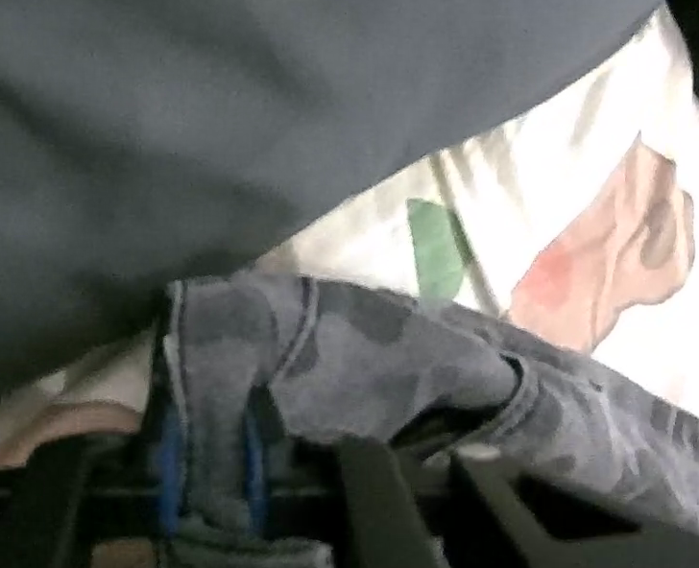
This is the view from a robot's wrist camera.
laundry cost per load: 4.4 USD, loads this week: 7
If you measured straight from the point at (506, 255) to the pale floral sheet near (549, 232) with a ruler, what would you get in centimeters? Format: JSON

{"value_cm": 3.3}

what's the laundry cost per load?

It's 4.4 USD per load.

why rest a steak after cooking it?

Resting lets the juices settle so less runs out when you cut it.

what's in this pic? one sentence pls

A blurry close-up of a grey camo-patterned garment lying on a pale printed sheet, with plain dark grey fabric above it and dark gripper parts at the bottom.

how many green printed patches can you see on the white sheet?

Just one

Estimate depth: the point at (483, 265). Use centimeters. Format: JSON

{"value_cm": 33.0}

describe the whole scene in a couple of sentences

Grey camouflage clothing with visible seams lies on a white sheet printed with pinkish and green shapes. A smooth dark grey fabric covers the upper left. Black gripper parts with some blue on them reach in along the bottom edge.

